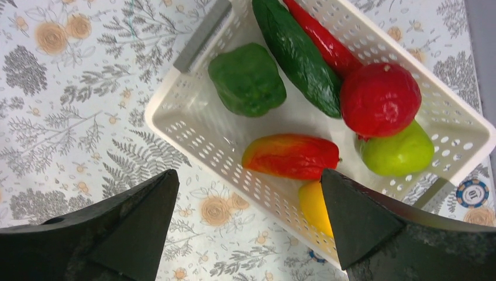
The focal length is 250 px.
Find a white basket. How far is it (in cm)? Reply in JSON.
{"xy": [188, 118], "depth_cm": 33.1}
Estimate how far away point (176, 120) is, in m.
0.302
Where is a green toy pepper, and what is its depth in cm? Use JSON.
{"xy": [243, 72], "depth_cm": 24.2}
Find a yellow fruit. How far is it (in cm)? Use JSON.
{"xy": [312, 204], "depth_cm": 29.5}
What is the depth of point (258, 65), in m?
0.240
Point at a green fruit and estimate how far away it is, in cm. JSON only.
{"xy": [396, 155], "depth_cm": 26.6}
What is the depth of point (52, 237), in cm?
5.7
